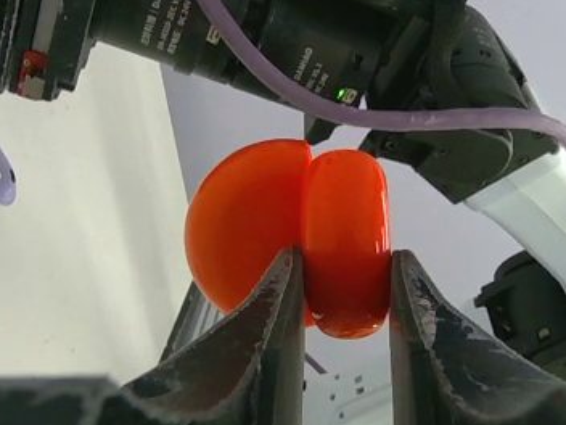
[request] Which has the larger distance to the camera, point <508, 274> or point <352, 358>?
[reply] Farther: point <352, 358>
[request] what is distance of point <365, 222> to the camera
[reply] The camera is 13.4 cm from point <365, 222>.
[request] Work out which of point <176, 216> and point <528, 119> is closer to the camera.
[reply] Point <528, 119>.
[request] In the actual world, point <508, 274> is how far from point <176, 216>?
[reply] ~40.0 cm
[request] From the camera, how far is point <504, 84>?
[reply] It's 24.9 cm away.
